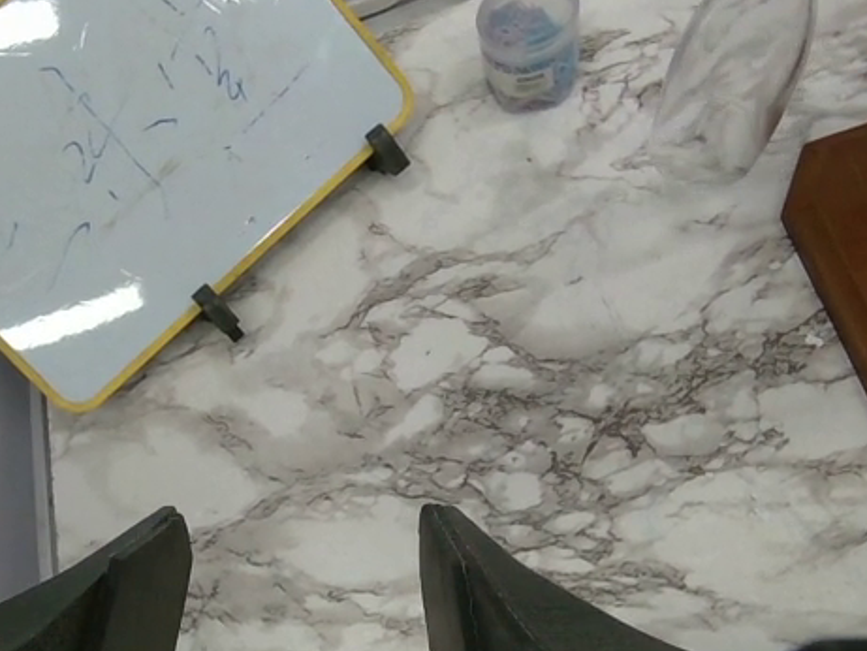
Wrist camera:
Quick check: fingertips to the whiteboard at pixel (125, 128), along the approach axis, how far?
about 343 mm
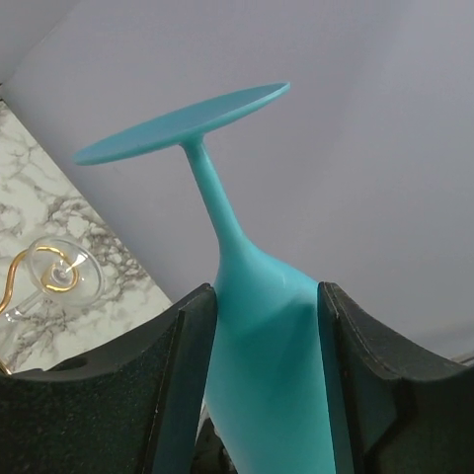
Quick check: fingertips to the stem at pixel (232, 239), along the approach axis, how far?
about 8 mm
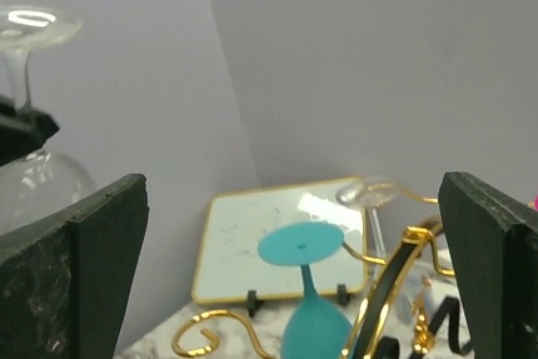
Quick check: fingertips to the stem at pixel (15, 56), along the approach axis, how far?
about 110 mm
